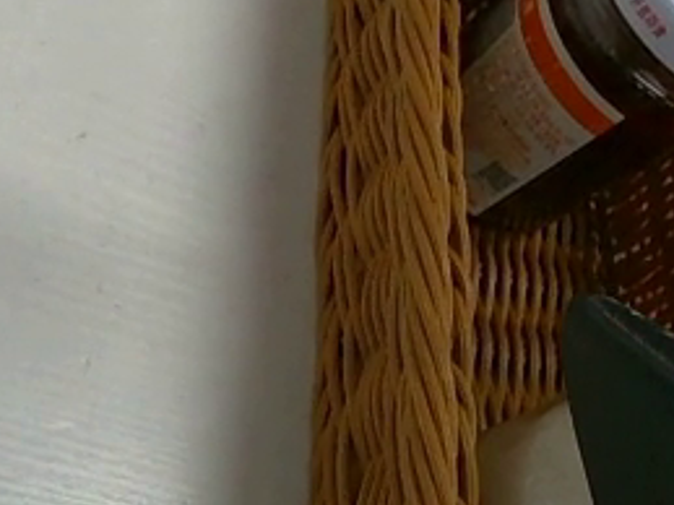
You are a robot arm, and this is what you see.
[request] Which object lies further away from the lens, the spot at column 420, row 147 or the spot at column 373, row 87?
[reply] the spot at column 373, row 87
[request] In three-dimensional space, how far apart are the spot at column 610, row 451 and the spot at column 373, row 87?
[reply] 16.5 cm
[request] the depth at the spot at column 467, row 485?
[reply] 20.1 cm
